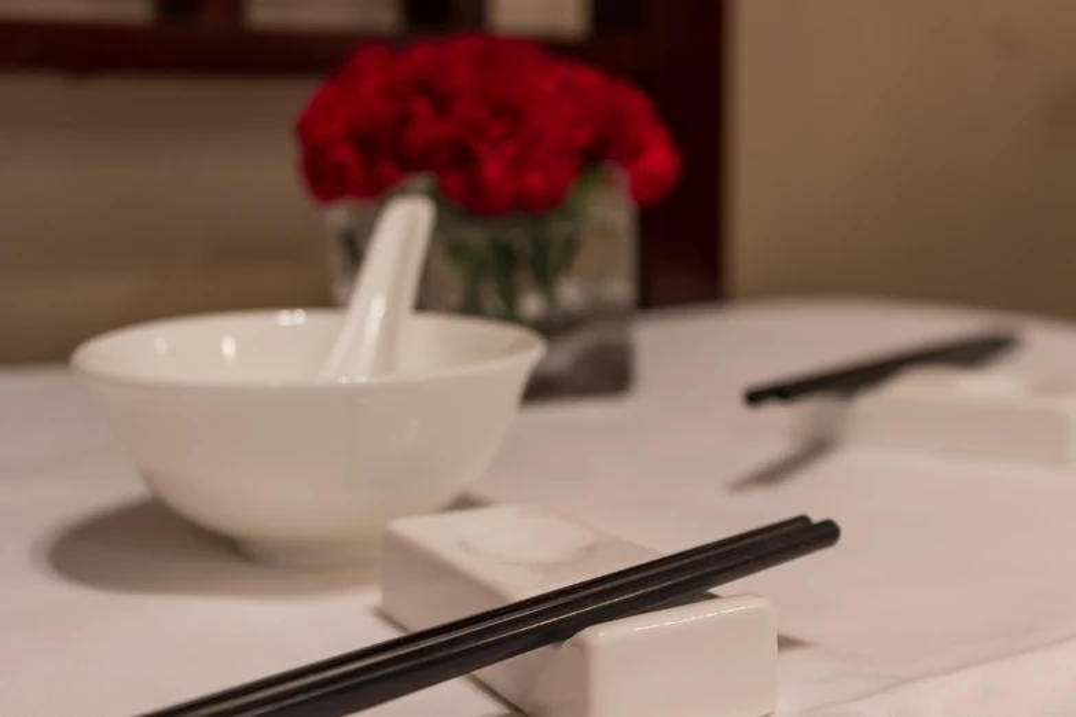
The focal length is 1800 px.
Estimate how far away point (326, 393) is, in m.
0.428
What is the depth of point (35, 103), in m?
0.762
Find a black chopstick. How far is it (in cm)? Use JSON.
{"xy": [505, 629], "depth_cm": 37.9}
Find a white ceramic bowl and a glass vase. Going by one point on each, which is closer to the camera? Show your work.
White ceramic bowl: pixel (304, 429), depth ≈ 43.0 cm
Glass vase: pixel (528, 275), depth ≈ 64.5 cm
Depths: 43.0 < 64.5
Closer: white ceramic bowl
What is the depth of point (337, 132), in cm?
61.4
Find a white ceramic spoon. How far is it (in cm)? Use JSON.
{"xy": [382, 291], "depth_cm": 52.4}
